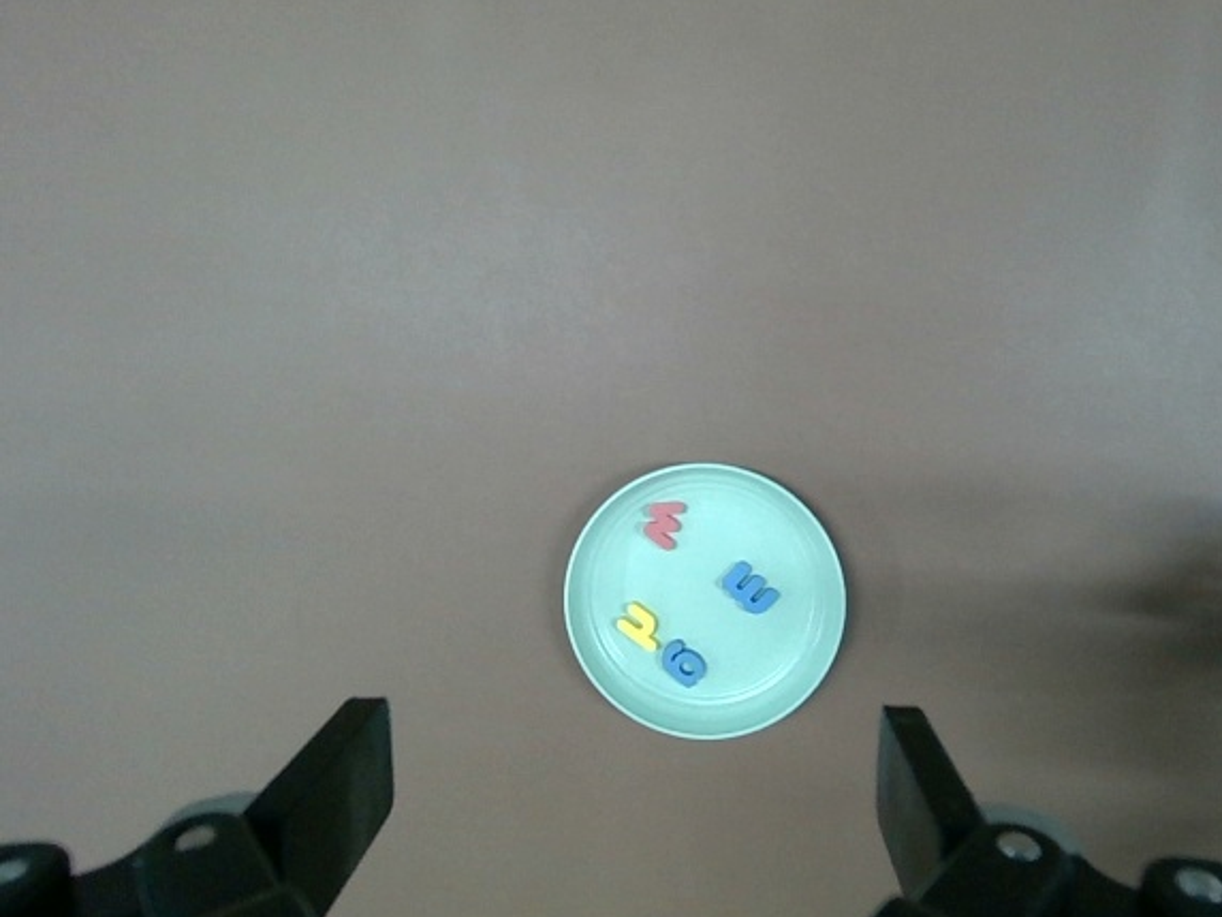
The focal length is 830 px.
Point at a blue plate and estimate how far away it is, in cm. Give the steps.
Pixel: (706, 584)
Edges: (606, 502), (804, 700)
Span in pixels = √((804 − 606)² + (700 − 502)²) = 280 px
Real span ≈ 19.9 cm
Depth = focal length × real span / span in pixels = 830 × 19.9 / 280 = 59.0 cm
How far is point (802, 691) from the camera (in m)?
0.586
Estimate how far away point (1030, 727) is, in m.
0.602
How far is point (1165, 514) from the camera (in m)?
0.586
